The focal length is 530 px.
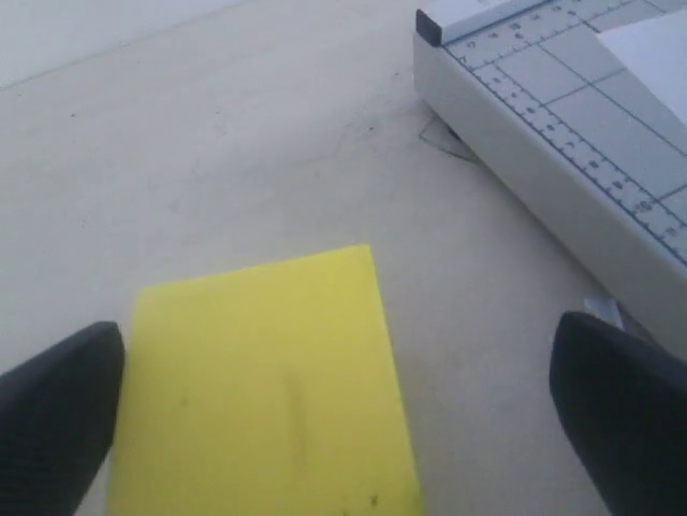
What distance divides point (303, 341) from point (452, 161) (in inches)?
5.19

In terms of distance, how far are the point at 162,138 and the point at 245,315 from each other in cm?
16.3

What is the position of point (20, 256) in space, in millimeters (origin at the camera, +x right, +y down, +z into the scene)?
(-142, 10, 237)

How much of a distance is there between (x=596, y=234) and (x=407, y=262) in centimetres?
6.7

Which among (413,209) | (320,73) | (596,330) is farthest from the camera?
(320,73)

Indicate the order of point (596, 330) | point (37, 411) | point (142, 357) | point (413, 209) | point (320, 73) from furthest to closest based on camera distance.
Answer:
point (320, 73) → point (413, 209) → point (142, 357) → point (596, 330) → point (37, 411)

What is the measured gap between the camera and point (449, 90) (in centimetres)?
22.6

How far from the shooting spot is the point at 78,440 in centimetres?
10.0

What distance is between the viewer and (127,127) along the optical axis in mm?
284

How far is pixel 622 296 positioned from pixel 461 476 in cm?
8.0

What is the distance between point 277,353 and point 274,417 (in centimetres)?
1.7

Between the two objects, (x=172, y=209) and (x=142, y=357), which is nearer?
(x=142, y=357)

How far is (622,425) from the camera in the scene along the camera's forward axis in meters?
0.09

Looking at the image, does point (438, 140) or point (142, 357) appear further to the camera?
point (438, 140)

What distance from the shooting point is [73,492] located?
100mm

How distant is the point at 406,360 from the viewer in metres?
0.18

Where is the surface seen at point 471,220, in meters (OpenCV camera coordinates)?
(0.053, -0.005, 0.216)

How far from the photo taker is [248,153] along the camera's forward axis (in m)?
0.26

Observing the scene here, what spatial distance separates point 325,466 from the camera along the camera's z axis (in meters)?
0.12

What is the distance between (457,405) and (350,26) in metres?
0.23

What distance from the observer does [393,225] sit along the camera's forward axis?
0.22 metres

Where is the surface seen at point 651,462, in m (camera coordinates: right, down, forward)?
(0.049, 0.036, 0.085)

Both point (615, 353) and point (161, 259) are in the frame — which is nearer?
point (615, 353)
